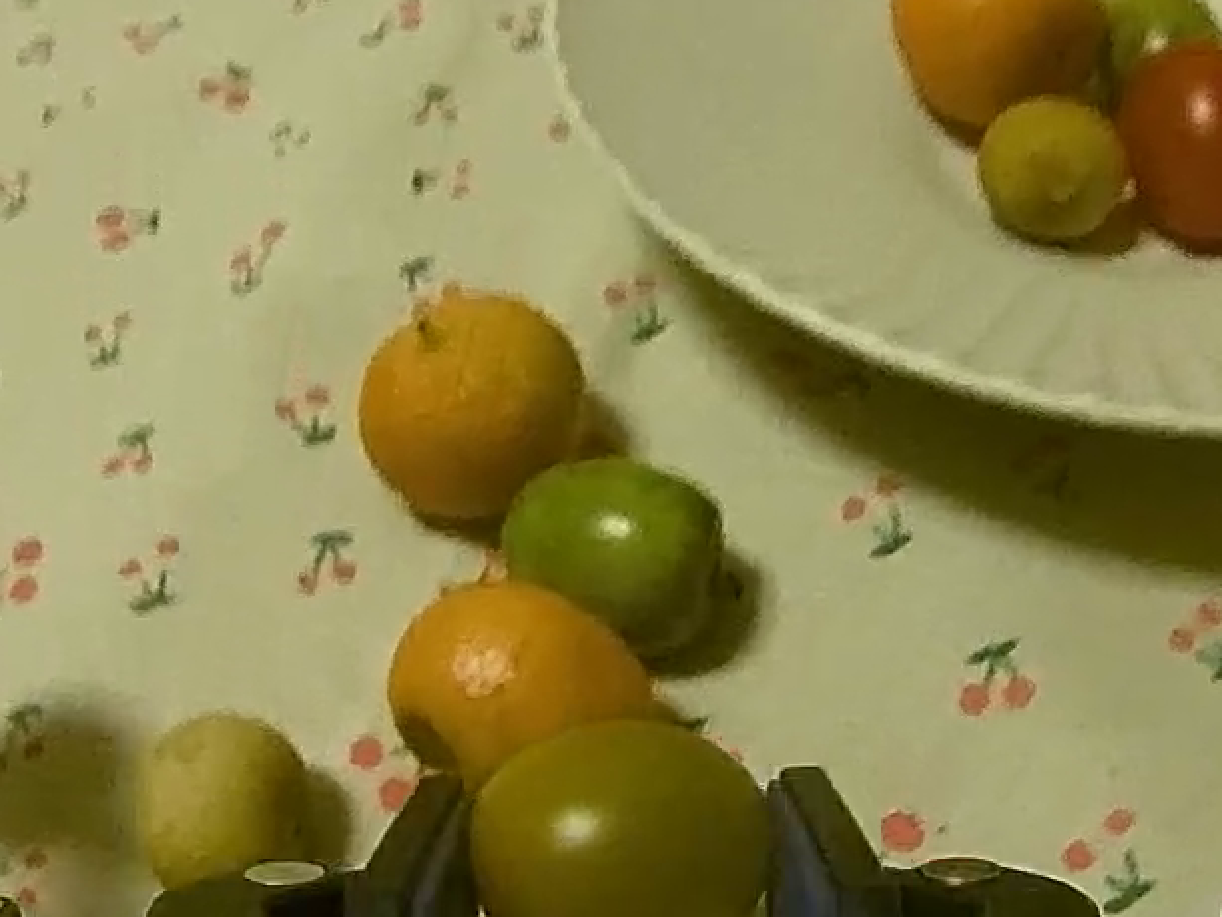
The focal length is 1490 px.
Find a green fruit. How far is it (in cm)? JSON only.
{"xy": [614, 551], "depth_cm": 20.6}
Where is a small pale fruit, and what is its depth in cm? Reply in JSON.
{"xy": [222, 800], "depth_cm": 18.4}
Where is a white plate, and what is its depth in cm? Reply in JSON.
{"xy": [746, 32], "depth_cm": 28.2}
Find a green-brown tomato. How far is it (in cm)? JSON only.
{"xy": [620, 844], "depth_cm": 12.2}
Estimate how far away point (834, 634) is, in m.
0.215
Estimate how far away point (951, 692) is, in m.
0.206
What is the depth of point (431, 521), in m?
0.236
